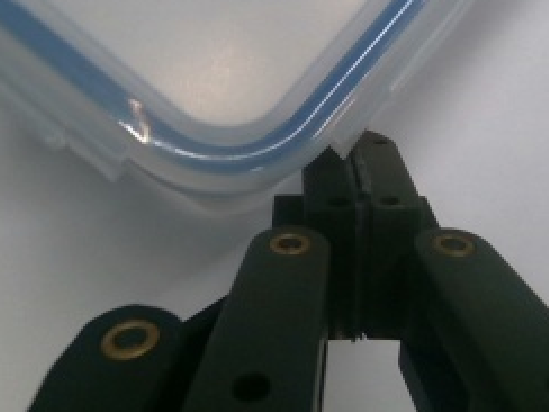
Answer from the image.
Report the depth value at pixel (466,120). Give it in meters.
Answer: 0.145 m
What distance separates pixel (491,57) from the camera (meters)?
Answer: 0.149 m
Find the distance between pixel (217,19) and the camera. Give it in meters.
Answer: 0.144 m
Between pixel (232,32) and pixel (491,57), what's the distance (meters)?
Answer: 0.082 m
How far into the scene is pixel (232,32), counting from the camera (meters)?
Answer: 0.144 m
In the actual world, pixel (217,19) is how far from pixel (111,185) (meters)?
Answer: 0.057 m
